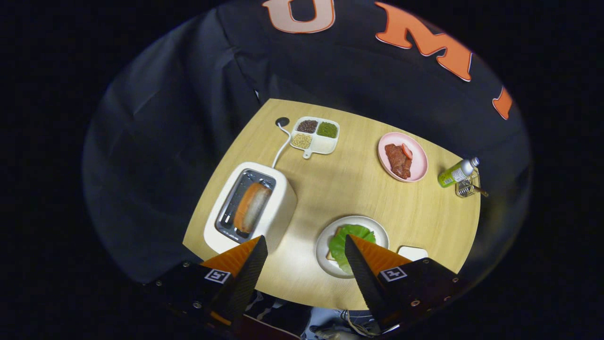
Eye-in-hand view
Question: What depth does the camera see the bread slice at (251, 206) at?
Answer: about 24.6 cm

Question: Say the depth of the small white tray at (412, 251).
Answer: about 32.2 cm

Question: How much farther from the viewer is the round light-wood table at (358, 189) than the white plate at (325, 245)?
Answer: about 7.4 cm

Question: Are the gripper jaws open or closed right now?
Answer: Open

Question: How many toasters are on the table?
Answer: There is one toaster on the table.

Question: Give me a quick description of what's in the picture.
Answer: A two-jaw gripper is over a light wood table with a white toaster holding bread, a plate with green leaves on it, a pink plate of reddish food, a sectioned white dish and a bottle, with dark fabric and big orange letters behind.

